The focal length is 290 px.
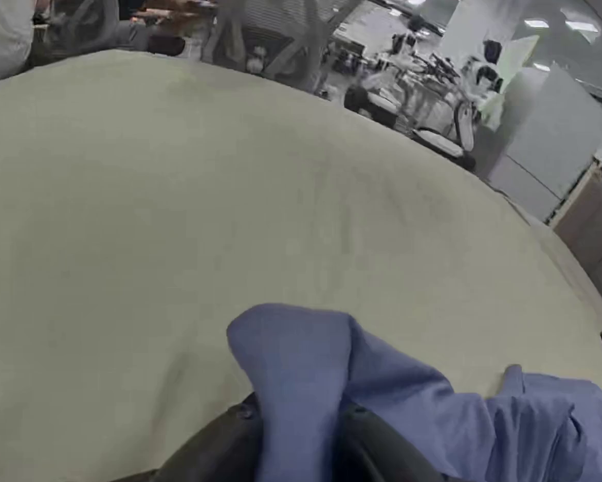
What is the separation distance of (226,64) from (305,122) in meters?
0.602

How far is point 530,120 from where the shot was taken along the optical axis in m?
2.223

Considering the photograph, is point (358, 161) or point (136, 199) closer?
point (136, 199)

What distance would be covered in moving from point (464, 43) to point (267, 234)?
6.030m

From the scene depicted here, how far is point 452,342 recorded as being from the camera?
0.750 feet

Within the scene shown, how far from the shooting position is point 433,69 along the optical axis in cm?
252.9

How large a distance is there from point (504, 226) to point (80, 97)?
91.8 centimetres

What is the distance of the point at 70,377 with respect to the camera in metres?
0.109

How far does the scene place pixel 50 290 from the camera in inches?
5.45

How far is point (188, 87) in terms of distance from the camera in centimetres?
54.6

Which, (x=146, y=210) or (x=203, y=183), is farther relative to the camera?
(x=203, y=183)

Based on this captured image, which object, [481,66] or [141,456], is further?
[481,66]

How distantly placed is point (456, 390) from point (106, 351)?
243 millimetres

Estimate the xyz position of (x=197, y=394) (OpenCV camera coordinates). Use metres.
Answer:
(-0.054, 0.079, 0.131)

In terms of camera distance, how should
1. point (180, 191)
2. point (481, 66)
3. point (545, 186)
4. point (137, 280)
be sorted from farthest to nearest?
point (545, 186), point (481, 66), point (180, 191), point (137, 280)

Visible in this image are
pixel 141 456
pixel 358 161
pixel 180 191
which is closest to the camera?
pixel 141 456

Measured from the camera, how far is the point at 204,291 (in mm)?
184

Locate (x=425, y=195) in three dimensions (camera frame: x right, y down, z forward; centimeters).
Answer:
(22.7, -8.7, 50.4)

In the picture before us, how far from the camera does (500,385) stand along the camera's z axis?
20.6 cm

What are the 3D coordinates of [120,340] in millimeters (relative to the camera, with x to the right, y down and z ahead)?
(-101, 53, 136)

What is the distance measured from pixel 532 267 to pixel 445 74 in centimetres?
260.5

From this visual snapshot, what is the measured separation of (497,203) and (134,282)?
942 millimetres

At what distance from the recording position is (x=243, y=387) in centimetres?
14.4
